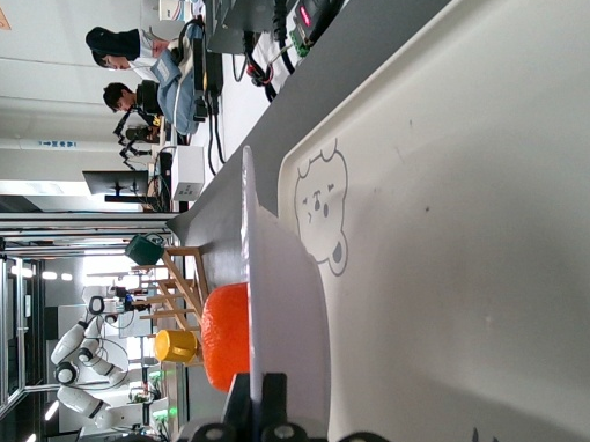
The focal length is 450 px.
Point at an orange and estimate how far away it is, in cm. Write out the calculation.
Location: (225, 322)
Endpoints: (224, 286), (226, 392)
Size in pixels = √((226 - 224)² + (392 - 286)²) = 106 px
Actual size ≈ 5.9 cm
Depth = focal length × actual size / size in pixels = 450 × 5.9 / 106 = 25.0 cm
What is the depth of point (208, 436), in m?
0.116
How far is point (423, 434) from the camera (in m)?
0.227
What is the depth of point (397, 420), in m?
0.251
